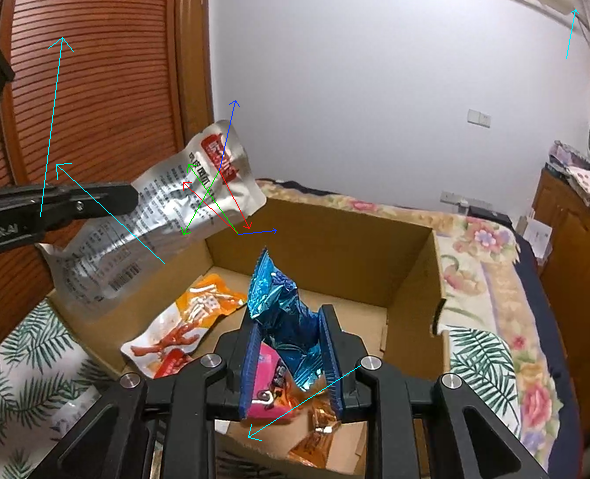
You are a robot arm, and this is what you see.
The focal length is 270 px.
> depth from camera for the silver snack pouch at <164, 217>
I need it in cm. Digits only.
16.1
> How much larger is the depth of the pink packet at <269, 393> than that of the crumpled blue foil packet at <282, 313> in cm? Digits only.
9.9
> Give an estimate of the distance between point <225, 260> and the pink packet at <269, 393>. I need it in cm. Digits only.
21.7
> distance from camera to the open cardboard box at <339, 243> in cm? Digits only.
30.1
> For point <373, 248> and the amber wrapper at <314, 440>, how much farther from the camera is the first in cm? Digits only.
11.0
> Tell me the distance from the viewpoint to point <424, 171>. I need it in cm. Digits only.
168.9
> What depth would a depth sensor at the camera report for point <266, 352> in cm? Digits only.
24.8
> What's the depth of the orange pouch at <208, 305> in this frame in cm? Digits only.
30.9
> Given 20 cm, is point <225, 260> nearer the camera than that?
no
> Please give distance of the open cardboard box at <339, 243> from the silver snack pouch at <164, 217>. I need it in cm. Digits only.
19.6
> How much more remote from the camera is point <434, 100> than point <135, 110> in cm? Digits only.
62.9
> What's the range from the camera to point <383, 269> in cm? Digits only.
29.8
